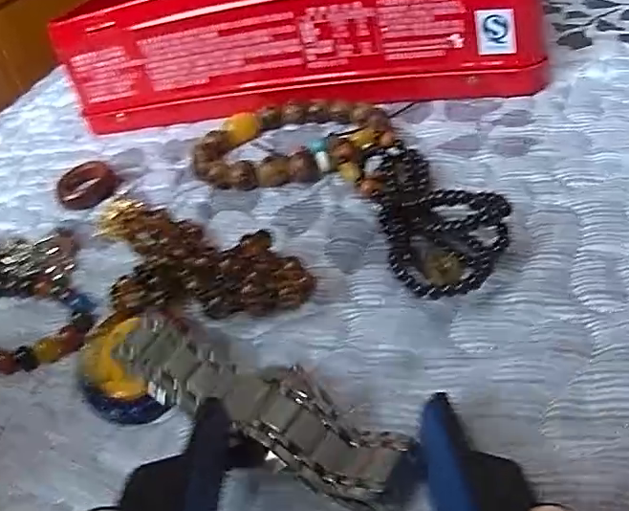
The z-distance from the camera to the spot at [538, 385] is 4.9 in.
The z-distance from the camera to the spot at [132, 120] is 11.6 in.
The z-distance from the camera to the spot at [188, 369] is 5.4 in.
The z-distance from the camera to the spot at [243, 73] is 10.3 in.
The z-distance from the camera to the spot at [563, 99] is 8.9 in.
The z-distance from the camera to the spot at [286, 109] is 10.1 in.
